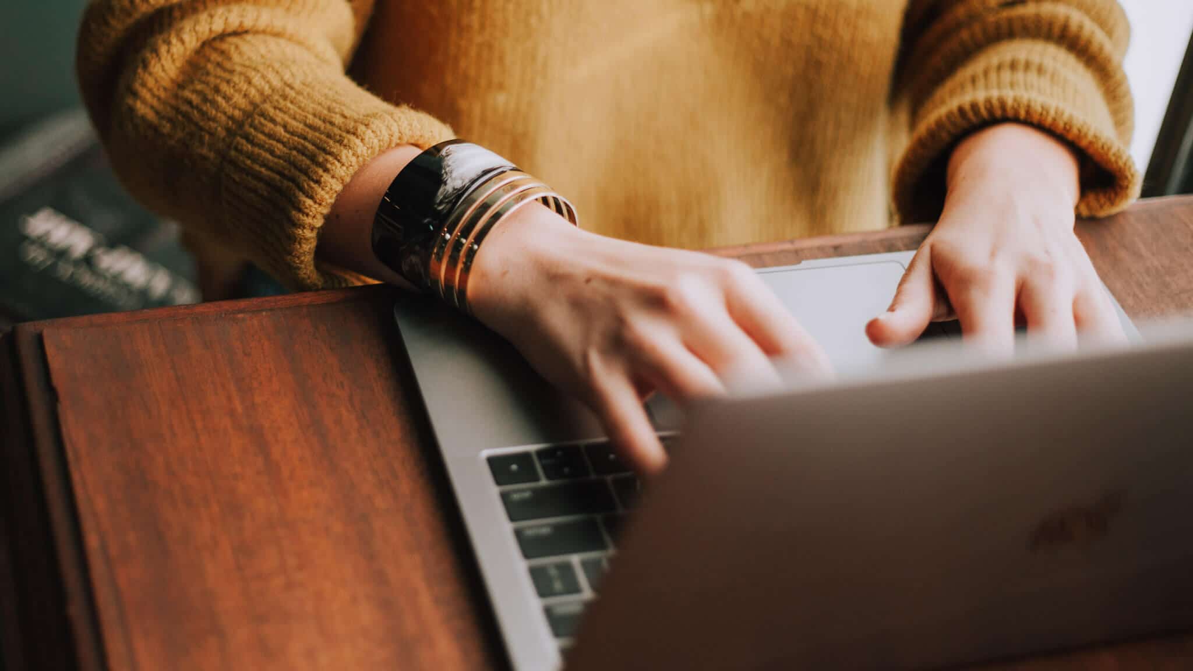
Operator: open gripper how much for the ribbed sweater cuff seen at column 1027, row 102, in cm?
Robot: roughly 11 centimeters
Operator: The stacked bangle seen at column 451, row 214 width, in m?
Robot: roughly 0.06 meters
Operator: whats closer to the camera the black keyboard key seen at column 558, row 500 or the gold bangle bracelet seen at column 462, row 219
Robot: the black keyboard key
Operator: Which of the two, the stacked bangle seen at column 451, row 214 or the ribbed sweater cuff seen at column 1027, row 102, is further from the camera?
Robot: the ribbed sweater cuff
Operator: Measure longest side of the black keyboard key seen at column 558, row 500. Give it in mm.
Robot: roughly 37 millimeters
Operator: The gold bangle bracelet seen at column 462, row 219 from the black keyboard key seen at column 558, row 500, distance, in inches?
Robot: roughly 5 inches
